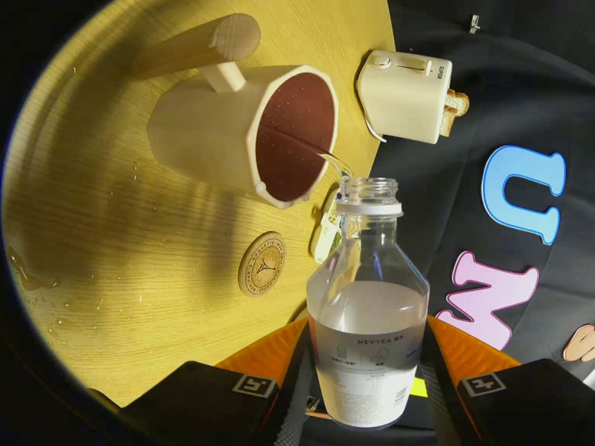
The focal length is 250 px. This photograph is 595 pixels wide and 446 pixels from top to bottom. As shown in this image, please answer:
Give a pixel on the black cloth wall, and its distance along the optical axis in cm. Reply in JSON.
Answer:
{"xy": [566, 119], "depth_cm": 41.8}

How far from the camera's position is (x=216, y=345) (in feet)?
0.76

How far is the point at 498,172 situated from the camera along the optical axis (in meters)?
0.55

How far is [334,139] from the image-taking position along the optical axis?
0.14 meters

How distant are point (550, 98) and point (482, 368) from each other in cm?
106.5

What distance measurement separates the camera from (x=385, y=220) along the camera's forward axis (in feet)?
0.34

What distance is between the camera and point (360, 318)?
0.313 ft

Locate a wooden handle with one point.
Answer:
[203,47]

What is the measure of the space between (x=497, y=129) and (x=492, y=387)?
0.85 m

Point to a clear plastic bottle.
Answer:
(368, 296)

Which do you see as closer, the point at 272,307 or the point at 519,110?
the point at 272,307

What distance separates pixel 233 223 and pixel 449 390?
8.47 inches

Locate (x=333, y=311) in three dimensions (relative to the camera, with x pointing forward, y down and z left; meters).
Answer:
(0.102, 0.044, -0.013)

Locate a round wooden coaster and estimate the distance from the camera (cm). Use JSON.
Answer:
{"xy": [262, 263], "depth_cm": 26.8}

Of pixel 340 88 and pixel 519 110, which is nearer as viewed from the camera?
pixel 340 88

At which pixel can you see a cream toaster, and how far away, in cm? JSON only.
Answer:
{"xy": [405, 97], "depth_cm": 34.5}

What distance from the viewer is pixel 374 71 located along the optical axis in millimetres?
345

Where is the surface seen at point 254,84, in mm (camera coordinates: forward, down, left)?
(84, -60, 21)

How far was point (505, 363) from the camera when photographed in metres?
0.06

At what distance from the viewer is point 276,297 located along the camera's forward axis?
32.9cm

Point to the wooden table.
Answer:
(103, 197)

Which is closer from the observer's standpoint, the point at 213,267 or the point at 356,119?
the point at 213,267

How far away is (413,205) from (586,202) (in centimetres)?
62.5
